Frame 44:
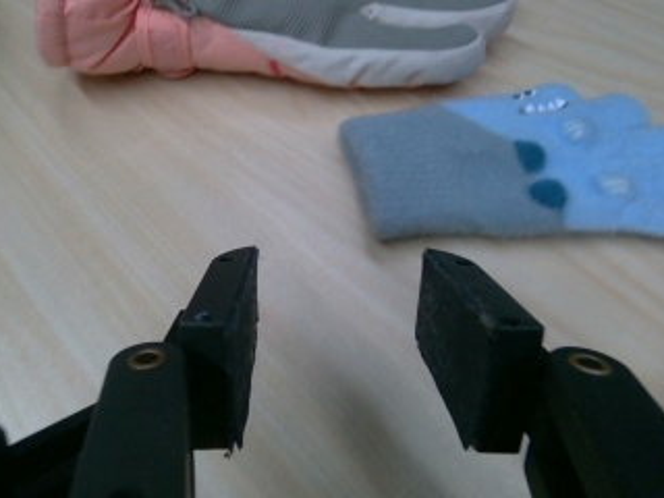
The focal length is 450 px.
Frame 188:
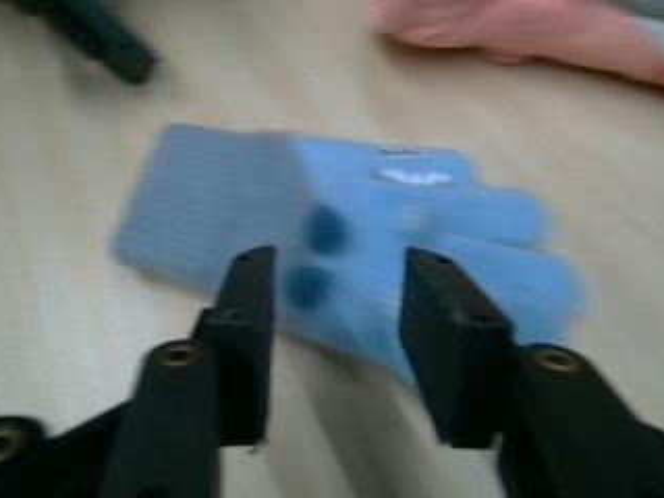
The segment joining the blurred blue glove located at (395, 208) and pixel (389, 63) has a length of 78 mm.
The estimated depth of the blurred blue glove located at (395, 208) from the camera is 138 mm.
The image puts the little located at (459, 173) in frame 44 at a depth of 171 mm.
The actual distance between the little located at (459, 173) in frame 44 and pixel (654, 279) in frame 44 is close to 74 mm.
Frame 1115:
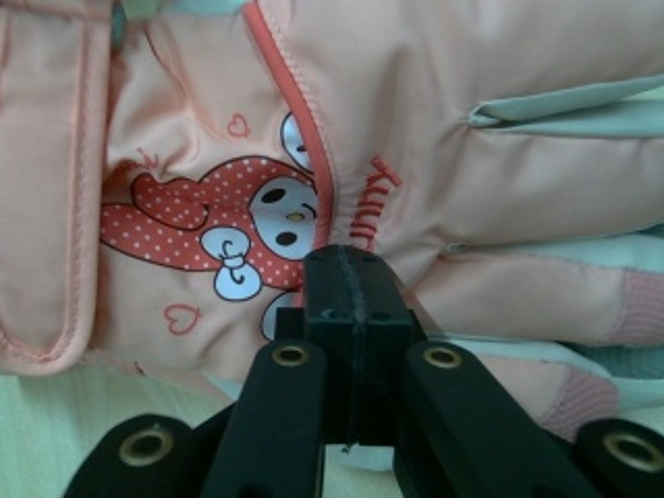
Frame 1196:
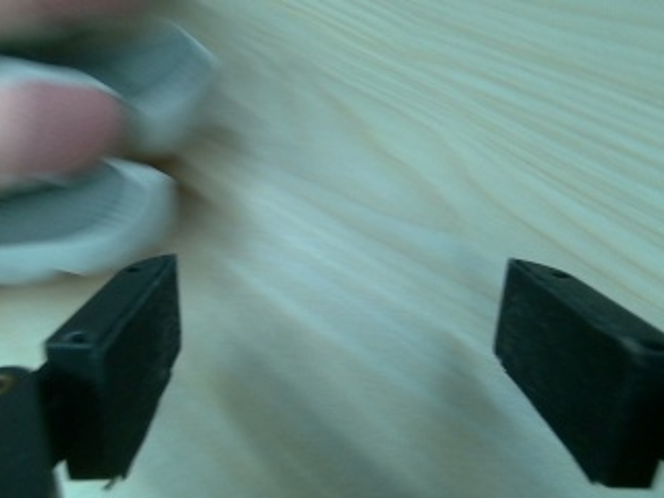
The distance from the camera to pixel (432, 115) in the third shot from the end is 170 mm.
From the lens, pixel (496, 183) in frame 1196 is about 144 mm away.
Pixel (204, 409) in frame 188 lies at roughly 56 mm from the camera.
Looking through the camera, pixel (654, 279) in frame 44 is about 163 mm away.
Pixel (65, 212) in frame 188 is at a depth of 156 mm.
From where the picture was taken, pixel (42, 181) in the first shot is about 175 mm away.
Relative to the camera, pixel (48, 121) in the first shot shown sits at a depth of 192 mm.
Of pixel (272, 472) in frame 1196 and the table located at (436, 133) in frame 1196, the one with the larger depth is the table located at (436, 133) in frame 1196.
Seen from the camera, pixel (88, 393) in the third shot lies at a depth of 140 mm.
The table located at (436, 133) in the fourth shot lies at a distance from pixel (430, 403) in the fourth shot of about 87 mm.
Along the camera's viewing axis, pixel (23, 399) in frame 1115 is 141 mm out.
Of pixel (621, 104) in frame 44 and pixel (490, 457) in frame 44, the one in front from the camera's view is pixel (490, 457) in frame 44.
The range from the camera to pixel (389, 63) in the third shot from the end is 184 mm.
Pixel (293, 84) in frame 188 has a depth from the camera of 181 mm.
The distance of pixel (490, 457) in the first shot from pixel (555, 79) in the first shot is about 170 mm.
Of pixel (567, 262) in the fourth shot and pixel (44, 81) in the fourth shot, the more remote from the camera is pixel (567, 262) in the fourth shot.
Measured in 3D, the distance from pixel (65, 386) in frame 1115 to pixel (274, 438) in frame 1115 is 124 mm.
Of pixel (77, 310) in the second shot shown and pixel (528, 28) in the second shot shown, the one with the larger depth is pixel (528, 28) in the second shot shown.
